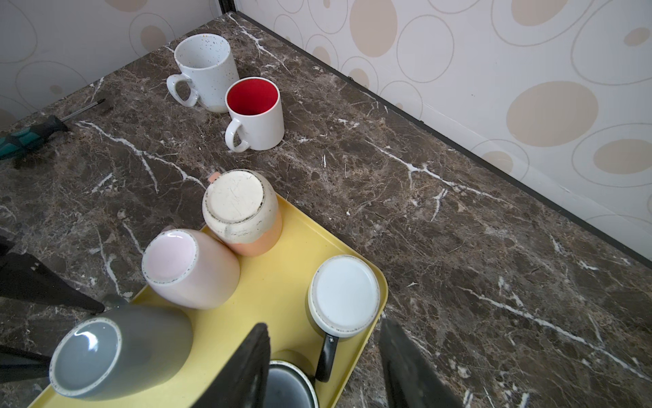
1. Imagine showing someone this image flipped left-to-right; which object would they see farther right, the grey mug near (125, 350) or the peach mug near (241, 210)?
the grey mug
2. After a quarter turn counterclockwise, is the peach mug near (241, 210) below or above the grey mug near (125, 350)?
above
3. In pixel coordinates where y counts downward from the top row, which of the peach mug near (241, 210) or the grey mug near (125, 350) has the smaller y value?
the peach mug
